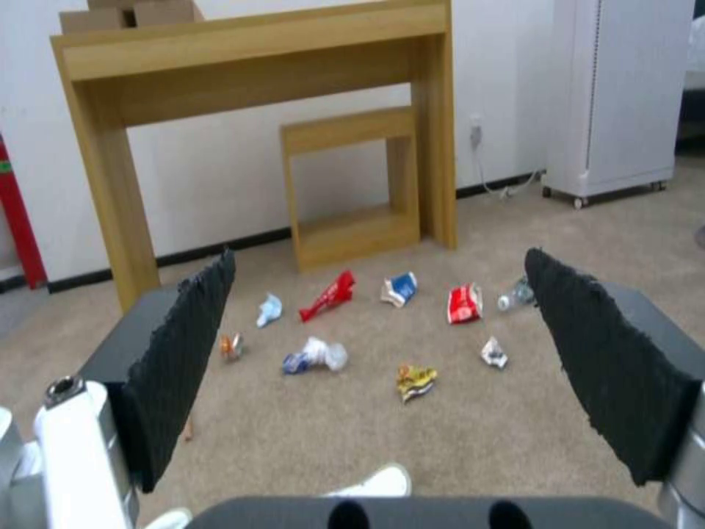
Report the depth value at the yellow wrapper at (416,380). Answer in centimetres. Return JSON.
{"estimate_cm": 85.3}
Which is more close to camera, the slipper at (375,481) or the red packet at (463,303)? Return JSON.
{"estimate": "slipper"}
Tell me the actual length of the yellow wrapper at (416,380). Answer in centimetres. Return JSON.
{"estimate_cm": 10.7}
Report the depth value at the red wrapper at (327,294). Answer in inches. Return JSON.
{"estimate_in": 48.6}
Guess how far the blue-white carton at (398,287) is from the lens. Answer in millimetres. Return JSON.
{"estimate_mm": 1229}
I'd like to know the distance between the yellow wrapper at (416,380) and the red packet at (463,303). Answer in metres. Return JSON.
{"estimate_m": 0.322}
